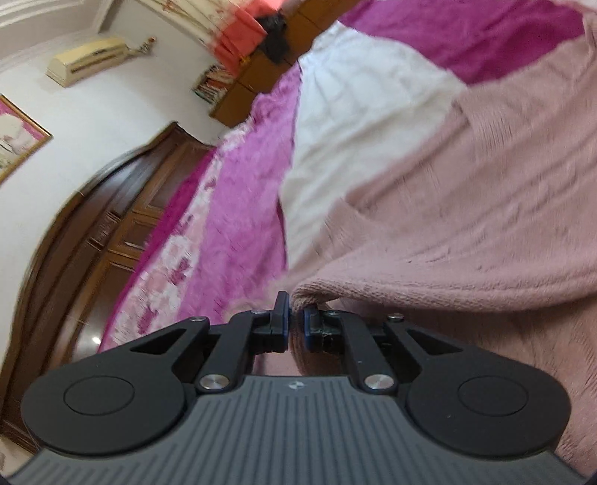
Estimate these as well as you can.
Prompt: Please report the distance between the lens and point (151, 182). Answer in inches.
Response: Approx. 54.0 in

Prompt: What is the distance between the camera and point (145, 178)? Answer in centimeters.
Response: Approx. 140.3 cm

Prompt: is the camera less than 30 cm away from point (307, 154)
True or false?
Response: False

